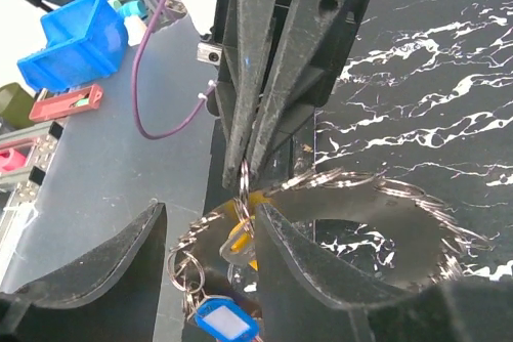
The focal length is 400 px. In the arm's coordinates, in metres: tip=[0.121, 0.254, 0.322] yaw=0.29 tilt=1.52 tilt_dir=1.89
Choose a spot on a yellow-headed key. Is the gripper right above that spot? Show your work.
Yellow-headed key: pixel (242, 238)
Where the gripper would land: (240, 239)
Error right in the image ~ -0.001 m
Error up in the image ~ 0.001 m
Image right, in the arm's axes = (cos(yaw), sin(yaw)) = (cos(0.29), sin(0.29)) = (0.958, 0.286)
Image up, in the arm's axes = (-sin(yaw), cos(yaw)) = (-0.286, 0.958)
Move = error right * image right + error up * image up = -0.001 * (0.958, 0.286) + 0.001 * (-0.286, 0.958) = (-0.001, 0.001) m
Target = tip + move = (0.121, 0.254) + (-0.001, 0.001) = (0.120, 0.255) m
Distance to move = sqrt((-0.001)**2 + 0.001**2) = 0.001 m
Lined up (within 0.02 m)? 0.001 < 0.02, so yes
